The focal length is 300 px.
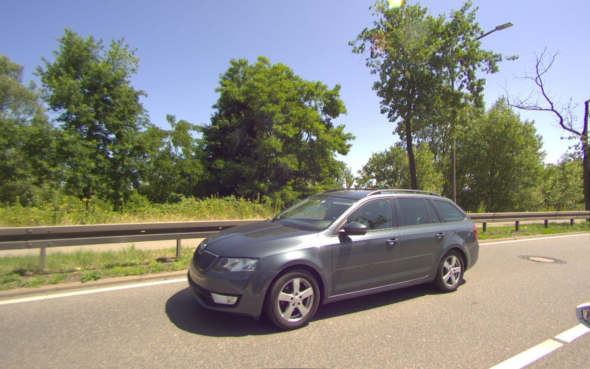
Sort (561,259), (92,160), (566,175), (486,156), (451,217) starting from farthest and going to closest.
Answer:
(566,175) → (486,156) → (92,160) → (561,259) → (451,217)

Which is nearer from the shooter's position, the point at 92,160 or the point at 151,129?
the point at 92,160

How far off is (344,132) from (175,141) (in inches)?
482

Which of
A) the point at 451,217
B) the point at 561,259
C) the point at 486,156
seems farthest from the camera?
the point at 486,156

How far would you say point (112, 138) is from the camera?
16.8 meters

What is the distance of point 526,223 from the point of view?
13319 mm

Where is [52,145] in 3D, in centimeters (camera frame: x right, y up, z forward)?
(-1141, 183, 1407)

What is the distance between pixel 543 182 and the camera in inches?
881

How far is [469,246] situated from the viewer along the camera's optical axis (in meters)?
4.84

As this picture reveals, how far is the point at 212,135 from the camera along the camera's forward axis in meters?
21.1

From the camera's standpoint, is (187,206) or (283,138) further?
(283,138)

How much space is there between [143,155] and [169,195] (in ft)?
9.90

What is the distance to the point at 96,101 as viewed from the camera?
630 inches

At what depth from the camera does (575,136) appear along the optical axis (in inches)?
578

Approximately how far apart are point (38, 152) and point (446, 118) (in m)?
17.5

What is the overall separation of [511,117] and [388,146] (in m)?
9.79

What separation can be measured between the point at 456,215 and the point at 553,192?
78.1 ft

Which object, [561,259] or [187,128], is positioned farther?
[187,128]

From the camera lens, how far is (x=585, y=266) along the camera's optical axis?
246 inches

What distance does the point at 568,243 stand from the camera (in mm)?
8640

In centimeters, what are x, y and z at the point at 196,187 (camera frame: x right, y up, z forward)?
(-659, -1, 1972)

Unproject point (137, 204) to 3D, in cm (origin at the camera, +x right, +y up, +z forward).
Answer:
(-794, -87, 1502)

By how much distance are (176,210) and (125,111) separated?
6.27m
